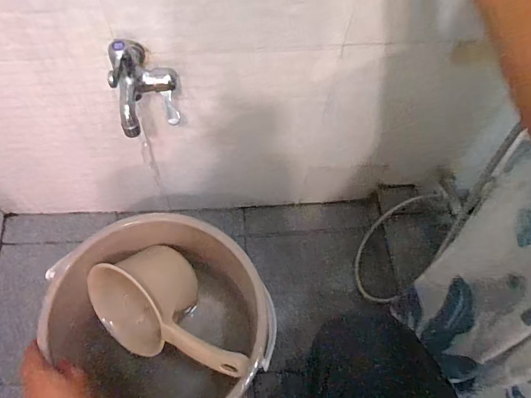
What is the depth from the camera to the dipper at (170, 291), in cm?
56.1
